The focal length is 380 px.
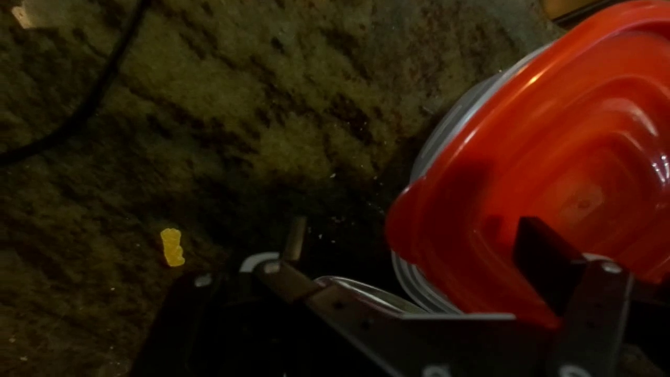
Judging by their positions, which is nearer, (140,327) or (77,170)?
(77,170)

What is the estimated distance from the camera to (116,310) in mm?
300

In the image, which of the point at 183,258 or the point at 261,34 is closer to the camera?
the point at 261,34

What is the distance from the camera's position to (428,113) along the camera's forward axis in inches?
10.03

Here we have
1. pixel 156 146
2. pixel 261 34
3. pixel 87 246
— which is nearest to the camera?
pixel 261 34

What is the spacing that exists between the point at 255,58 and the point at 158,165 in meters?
0.095

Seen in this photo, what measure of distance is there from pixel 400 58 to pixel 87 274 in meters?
0.269

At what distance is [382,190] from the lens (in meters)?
0.277

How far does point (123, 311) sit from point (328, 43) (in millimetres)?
255

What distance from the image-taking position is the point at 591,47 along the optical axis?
151 mm

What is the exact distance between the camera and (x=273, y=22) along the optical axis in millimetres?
221

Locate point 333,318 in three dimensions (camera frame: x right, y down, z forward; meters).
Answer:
(-0.001, 0.029, 0.087)

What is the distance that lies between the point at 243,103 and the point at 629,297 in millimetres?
211

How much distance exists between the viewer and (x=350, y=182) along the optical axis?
0.890ft

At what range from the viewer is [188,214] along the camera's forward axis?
0.270m

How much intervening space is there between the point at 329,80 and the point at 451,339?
184 millimetres

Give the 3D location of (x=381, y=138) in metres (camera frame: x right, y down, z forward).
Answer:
(0.029, -0.035, 0.259)

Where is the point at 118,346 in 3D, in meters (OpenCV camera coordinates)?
(-0.180, 0.128, 0.316)

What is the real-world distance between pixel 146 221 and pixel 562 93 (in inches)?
10.23

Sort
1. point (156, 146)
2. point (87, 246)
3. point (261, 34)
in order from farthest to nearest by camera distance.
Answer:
point (87, 246) > point (156, 146) > point (261, 34)

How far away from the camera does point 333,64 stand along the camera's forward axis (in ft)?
0.771

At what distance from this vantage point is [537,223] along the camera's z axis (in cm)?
14.7

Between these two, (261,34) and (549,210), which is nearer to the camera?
(549,210)
